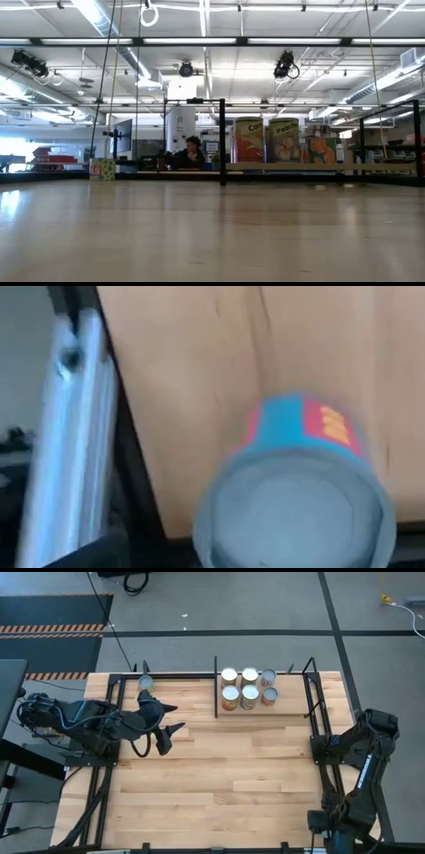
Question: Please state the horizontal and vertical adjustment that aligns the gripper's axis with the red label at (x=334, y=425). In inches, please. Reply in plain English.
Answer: Jog 0.7 inches right and 0.8 inches up.

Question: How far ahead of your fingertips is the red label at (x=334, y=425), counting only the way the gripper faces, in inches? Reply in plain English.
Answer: Approx. 1.8 inches.

